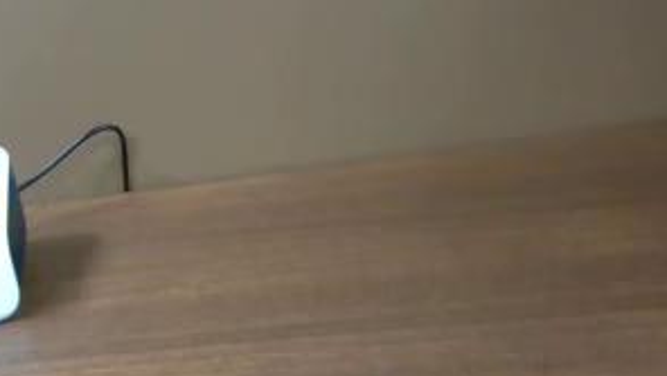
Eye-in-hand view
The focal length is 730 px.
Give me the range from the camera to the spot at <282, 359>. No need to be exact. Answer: 410 millimeters
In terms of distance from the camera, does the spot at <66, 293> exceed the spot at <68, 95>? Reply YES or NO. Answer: NO
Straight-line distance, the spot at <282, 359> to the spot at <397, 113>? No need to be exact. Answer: 285 millimeters
